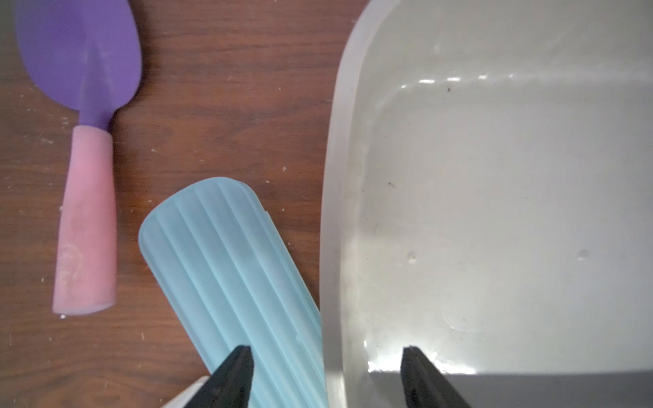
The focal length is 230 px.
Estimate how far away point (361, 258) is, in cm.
15.7
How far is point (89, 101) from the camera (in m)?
0.149
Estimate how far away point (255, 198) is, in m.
0.144
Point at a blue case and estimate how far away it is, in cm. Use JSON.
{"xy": [229, 265], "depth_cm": 14.4}
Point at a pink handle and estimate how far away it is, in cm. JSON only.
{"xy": [85, 176], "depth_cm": 13.5}
